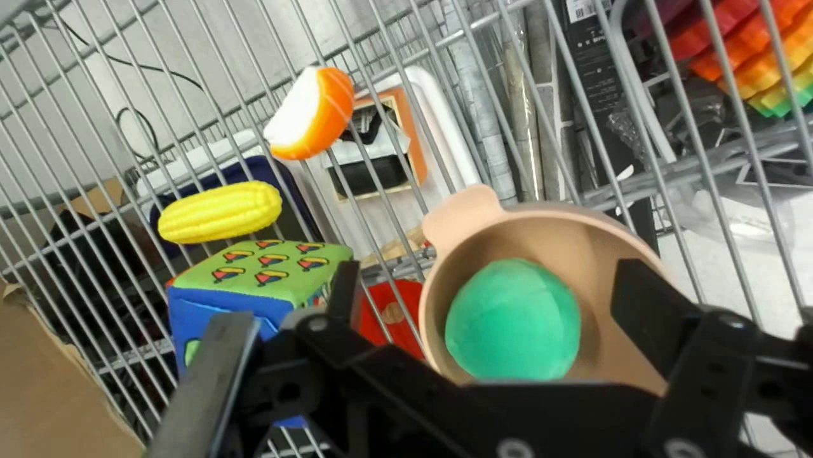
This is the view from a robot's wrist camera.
Assuming the green ball stays put, should the yellow corn be carried down or up in the picture to reach it? Return JSON.
=> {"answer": "down"}
Is the yellow corn too wide to fit between gripper fingers that open to 70 mm? Return JSON.
=> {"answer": false}
Which side of the image would the green ball move toward on its way to the yellow corn, the left or the right? Return JSON.
=> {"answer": "left"}
